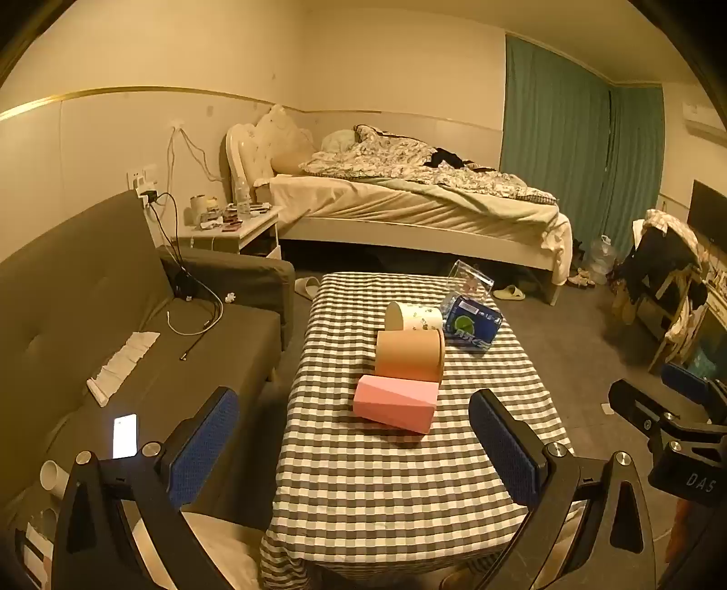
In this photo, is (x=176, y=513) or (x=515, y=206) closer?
(x=176, y=513)

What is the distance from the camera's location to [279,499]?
0.793 feet

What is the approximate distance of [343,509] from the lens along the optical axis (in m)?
0.238

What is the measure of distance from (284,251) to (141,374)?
52.20 inches

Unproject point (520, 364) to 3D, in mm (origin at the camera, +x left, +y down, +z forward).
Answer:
(-293, 95, 420)

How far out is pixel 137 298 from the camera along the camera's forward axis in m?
0.749

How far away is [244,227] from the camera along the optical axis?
1.098 meters

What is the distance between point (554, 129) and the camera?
2009mm

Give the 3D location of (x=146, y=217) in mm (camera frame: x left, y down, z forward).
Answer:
(811, -368, 837)

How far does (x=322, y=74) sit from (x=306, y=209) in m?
1.951

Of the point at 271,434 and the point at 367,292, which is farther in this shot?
the point at 271,434

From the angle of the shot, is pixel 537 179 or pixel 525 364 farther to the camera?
pixel 537 179

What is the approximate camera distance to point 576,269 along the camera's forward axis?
198.3 centimetres

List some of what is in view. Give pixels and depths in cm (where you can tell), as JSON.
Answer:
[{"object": "pink faceted cup", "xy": [394, 404], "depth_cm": 30.2}, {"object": "checked table", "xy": [386, 477], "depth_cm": 27.2}, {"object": "bed", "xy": [409, 195], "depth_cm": 138.6}, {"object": "blue cup", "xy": [473, 323], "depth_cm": 43.8}, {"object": "tan cup", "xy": [409, 355], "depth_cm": 34.6}, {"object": "lit phone", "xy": [124, 436]}]

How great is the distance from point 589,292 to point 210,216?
110.06 inches

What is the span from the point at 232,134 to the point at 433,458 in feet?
5.532

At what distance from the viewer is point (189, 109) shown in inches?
36.09

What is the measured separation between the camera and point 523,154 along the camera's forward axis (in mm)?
2289
